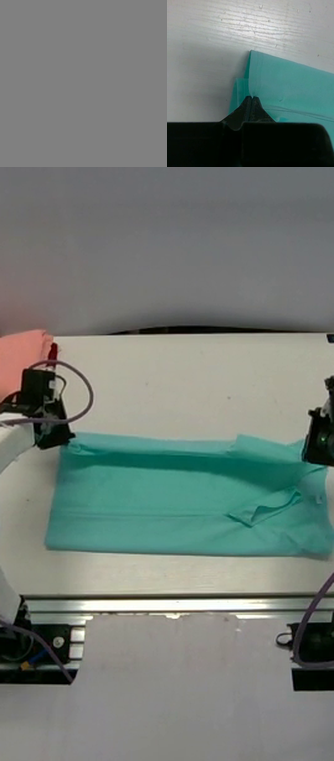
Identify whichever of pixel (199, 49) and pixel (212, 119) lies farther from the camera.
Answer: The more distant is pixel (212, 119).
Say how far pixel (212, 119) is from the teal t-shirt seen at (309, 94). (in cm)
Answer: I'd say 15.2cm.
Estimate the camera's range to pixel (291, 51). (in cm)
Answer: The camera is 19.3cm from pixel (291, 51).
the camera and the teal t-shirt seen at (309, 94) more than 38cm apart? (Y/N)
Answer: N
